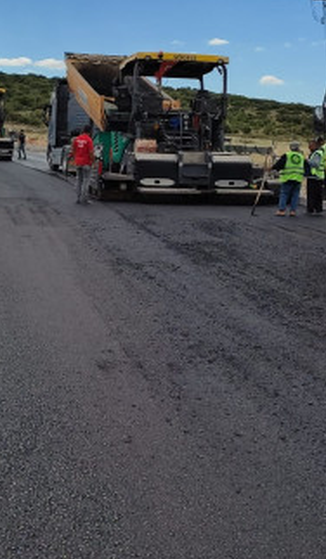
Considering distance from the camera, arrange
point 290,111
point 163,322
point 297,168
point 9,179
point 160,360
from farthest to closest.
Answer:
point 290,111 > point 9,179 > point 297,168 > point 163,322 > point 160,360

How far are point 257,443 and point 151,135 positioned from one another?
12270 millimetres

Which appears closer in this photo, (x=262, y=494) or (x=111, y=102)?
(x=262, y=494)

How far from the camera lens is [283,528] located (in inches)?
124

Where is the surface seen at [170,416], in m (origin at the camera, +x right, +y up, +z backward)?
(0.04, -0.78, -4.21)

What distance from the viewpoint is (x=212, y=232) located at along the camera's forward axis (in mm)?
11174

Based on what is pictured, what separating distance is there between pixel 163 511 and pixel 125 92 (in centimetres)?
1370

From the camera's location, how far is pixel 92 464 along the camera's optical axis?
358 centimetres

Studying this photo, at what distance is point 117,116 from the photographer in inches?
618

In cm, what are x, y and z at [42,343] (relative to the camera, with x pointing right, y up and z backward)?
(-91, -48, -534)

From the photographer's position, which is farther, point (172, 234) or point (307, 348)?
point (172, 234)

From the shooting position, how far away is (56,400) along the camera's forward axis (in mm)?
4324

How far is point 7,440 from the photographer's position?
3777 millimetres

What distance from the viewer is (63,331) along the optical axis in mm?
5670

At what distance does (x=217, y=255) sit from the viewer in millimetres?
9228

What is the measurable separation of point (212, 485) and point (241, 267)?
17.1ft

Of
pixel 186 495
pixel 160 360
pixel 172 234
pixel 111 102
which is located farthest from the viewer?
pixel 111 102

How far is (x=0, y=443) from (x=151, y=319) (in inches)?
102

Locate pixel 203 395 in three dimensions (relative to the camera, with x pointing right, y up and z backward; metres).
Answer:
(0.25, -0.71, -4.54)

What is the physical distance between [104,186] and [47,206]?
184 centimetres

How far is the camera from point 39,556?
2855 mm

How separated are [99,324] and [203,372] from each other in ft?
4.30

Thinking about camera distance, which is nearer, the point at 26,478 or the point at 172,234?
the point at 26,478
